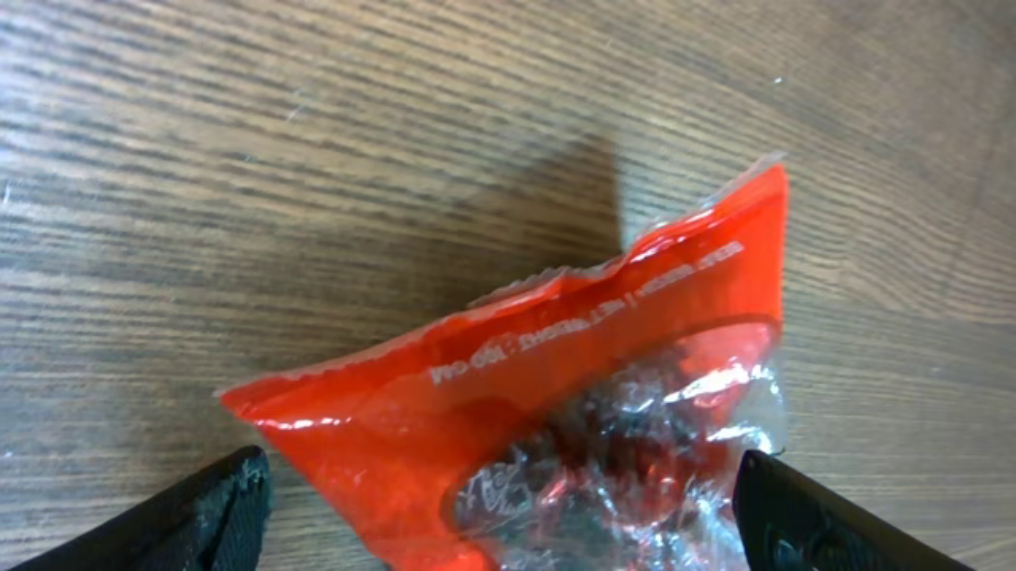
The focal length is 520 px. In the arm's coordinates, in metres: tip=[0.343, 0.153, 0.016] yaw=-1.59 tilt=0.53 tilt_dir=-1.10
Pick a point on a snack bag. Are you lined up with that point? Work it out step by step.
Snack bag: at (524, 441)
Where the gripper would land: (502, 473)
Error right in the image ≈ 0.002 m
Error up in the image ≈ 0.008 m
Image right, in the arm's axes = (cos(yaw), sin(yaw)) = (cos(-1.59), sin(-1.59)) = (-0.019, -1.000)
Image up, in the arm's axes = (-sin(yaw), cos(yaw)) = (1.000, -0.019)
Move = error right × image right + error up × image up = 0.002 × (-0.019, -1.000) + 0.008 × (1.000, -0.019) = (0.008, -0.002) m
Goal = tip + move = (0.343, 0.153) + (0.008, -0.002) = (0.351, 0.151) m
Length of the move = √(0.008² + (-0.002)²) = 0.008 m
Lined up (within 0.02 m)? 0.008 < 0.02, so yes
